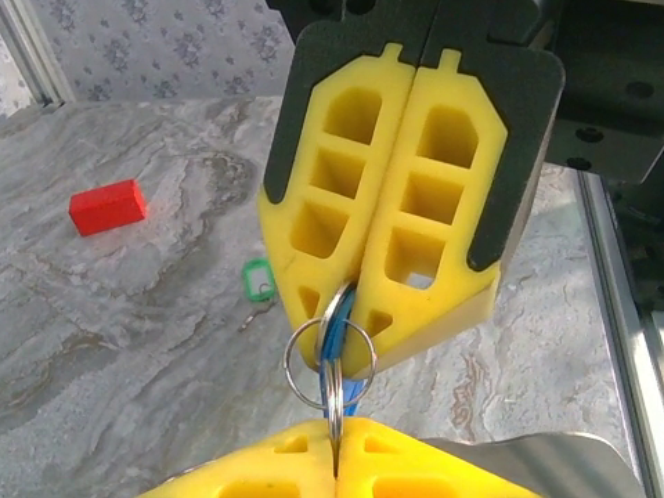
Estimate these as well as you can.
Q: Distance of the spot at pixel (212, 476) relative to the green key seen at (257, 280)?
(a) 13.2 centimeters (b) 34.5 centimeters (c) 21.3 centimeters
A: b
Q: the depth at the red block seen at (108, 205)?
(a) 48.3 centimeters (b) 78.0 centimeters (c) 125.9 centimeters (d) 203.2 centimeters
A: a
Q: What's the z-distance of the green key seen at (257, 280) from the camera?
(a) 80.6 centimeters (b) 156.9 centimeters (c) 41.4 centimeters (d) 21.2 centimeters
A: c
